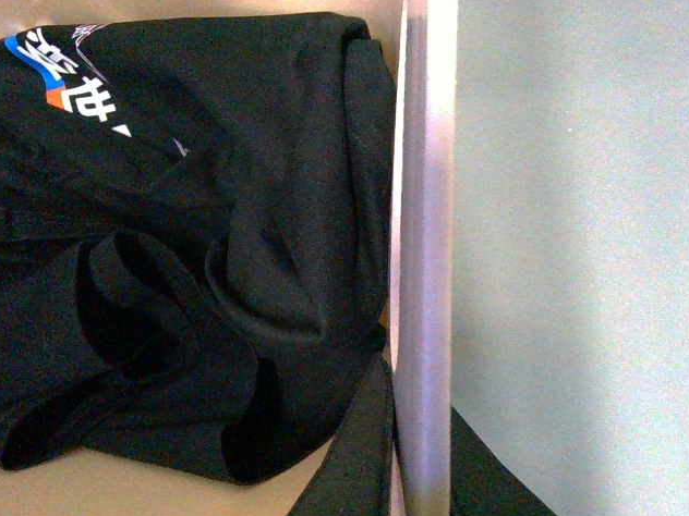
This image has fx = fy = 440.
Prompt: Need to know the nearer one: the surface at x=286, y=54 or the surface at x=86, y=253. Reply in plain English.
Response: Pretty sure it's the surface at x=286, y=54.

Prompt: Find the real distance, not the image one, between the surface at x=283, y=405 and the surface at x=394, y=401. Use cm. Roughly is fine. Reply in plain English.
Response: Approximately 17 centimeters.

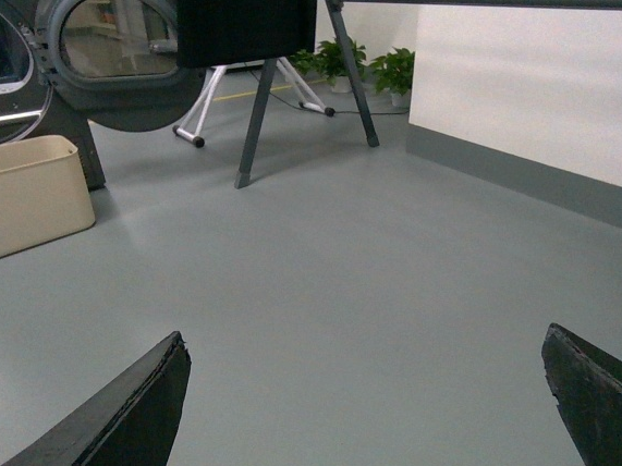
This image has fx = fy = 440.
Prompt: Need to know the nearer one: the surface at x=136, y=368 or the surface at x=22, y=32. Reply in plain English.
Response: Pretty sure it's the surface at x=136, y=368.

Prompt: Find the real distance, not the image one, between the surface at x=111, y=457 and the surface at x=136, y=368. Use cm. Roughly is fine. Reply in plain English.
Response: Approximately 2 centimeters.

